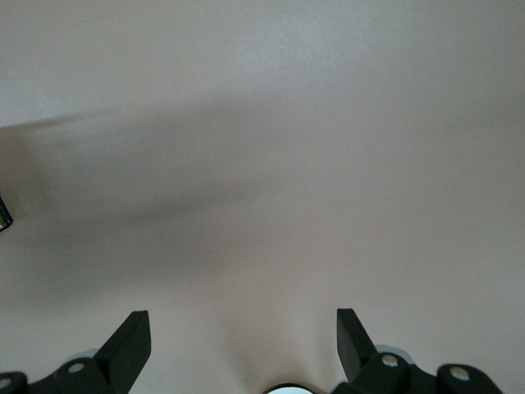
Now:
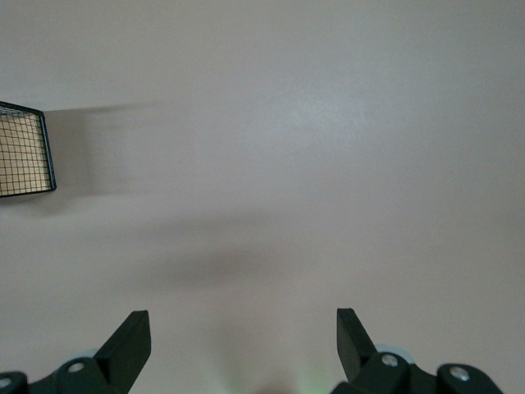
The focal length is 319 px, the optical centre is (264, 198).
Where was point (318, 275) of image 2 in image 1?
[320, 276]
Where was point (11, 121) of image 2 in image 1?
out of view
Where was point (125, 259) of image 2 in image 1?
[110, 284]
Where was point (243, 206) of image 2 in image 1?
[232, 217]
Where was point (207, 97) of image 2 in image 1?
[172, 96]
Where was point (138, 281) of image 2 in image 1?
[129, 304]
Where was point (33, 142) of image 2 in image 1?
out of view
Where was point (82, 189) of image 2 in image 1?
[42, 218]
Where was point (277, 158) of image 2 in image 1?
[266, 162]
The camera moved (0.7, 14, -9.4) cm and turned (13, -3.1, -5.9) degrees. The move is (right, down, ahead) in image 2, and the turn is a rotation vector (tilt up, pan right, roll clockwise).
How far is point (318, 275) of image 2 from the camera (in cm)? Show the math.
Match in image 1: (320, 276)
Lens distortion: small
With the camera's turn undone = (320, 276) rotated by (-13, 3.1, 5.9) degrees = (331, 367)
Disparity in y = 367 - 275 = 92 px
Pixels from centre = 367 - 198 = 169 px
Depth = (focal length × move down - pixels from centre × move ahead) / disparity = (319 × 14 - 169 × (-9.4)) / 92 = (4466 - (-1588.6)) / 92 = 6054.6 / 92 = 65.8 cm
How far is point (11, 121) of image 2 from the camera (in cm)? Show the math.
Match in image 1: out of view, so can't triangulate
Depth by eye ≈ 59.9 cm
